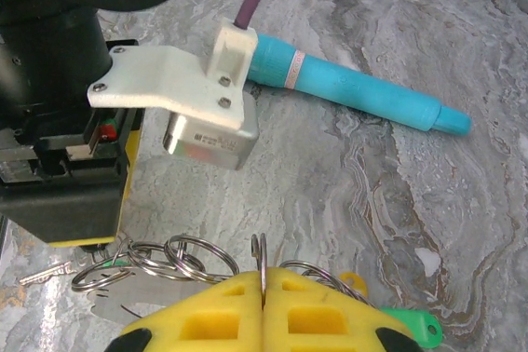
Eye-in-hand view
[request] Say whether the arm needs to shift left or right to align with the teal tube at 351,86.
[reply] Right
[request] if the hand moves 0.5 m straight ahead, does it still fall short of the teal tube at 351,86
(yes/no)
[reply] No
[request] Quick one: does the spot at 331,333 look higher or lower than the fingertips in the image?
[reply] Lower
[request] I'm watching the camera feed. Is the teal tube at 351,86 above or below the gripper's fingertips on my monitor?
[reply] Above
